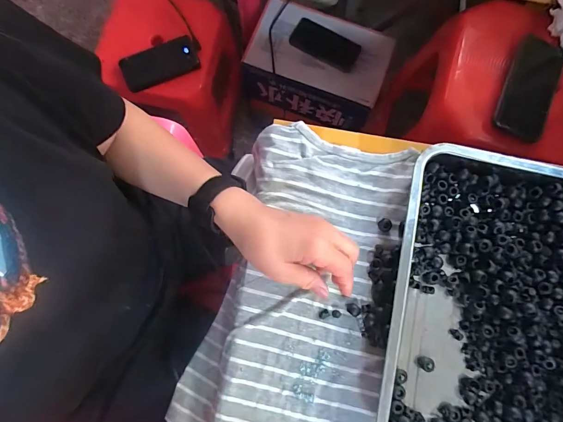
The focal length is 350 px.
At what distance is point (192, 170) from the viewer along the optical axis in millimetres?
394

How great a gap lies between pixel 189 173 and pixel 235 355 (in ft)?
0.689

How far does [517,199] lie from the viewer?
0.413 meters

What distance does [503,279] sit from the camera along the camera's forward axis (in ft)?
1.280

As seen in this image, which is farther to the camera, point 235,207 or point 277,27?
point 277,27

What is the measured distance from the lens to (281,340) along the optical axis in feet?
1.305

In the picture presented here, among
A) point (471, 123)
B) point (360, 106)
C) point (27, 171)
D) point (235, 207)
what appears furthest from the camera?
point (360, 106)

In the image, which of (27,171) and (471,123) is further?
(471,123)

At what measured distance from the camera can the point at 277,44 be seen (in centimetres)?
84.2

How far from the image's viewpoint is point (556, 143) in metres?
0.575

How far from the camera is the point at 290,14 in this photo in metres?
0.849

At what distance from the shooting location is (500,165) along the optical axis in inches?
15.72

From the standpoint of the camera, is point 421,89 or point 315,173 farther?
point 421,89

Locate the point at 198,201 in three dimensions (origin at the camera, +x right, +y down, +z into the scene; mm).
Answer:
(-83, -10, 355)

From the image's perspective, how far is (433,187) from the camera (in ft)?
1.357

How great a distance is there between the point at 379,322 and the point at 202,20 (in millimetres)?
753

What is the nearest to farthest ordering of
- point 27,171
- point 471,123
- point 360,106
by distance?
1. point 27,171
2. point 471,123
3. point 360,106

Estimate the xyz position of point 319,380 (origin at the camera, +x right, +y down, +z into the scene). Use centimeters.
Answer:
(4.2, 18.7, 38.9)

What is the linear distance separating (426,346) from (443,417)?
0.071 m

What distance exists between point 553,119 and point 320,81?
45.9cm

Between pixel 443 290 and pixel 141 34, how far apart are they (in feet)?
2.518

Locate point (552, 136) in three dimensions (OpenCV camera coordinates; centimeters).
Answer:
(44.2, -12.1, 57.4)

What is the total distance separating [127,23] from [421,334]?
32.10 inches
